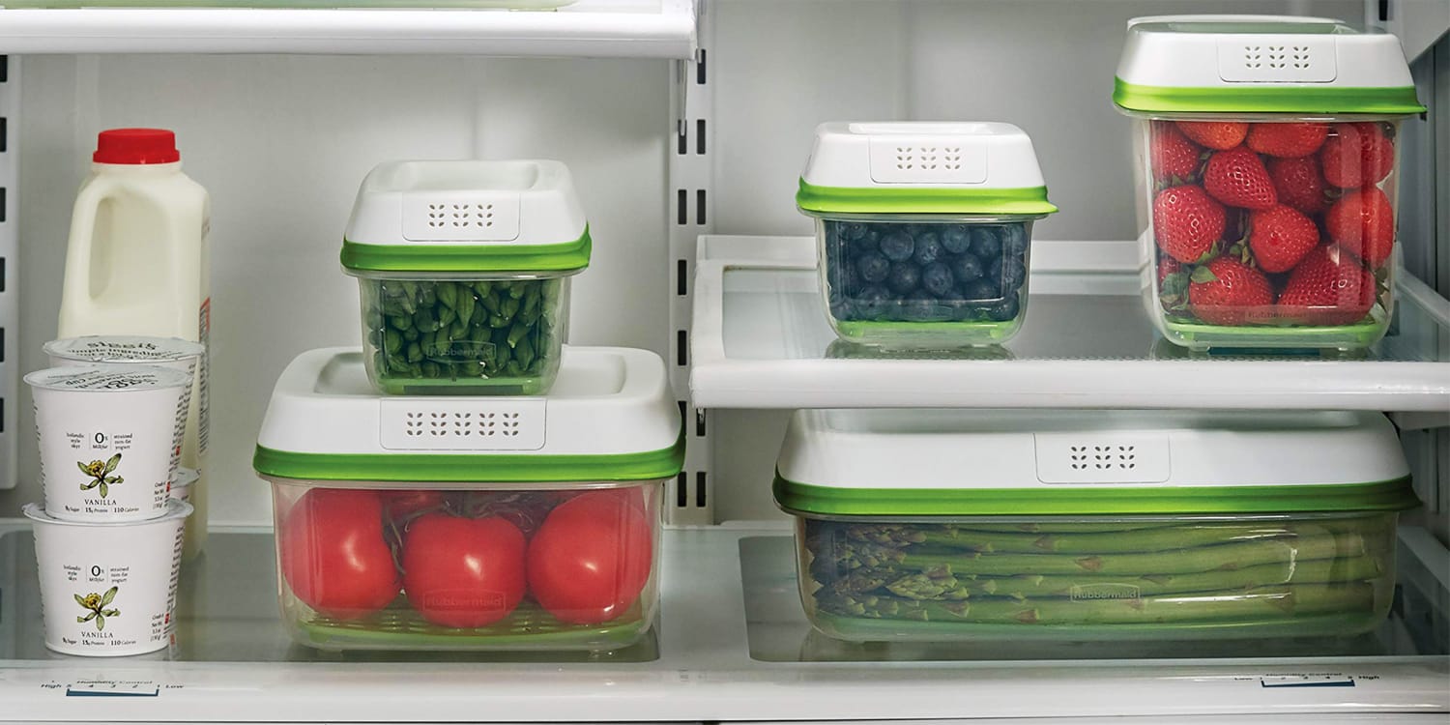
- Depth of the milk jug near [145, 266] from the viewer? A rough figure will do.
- Roughly 5 feet.
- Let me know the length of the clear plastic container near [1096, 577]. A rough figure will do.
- Roughly 1 foot.
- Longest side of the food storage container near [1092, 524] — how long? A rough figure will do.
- Roughly 1 foot.
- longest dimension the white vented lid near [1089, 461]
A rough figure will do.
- Roughly 1 foot.
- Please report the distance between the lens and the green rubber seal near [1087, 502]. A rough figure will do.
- Roughly 4 feet.
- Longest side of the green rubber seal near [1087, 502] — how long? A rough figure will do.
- Roughly 1 foot.
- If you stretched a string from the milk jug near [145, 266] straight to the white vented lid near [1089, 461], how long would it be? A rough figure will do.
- Roughly 2 feet.
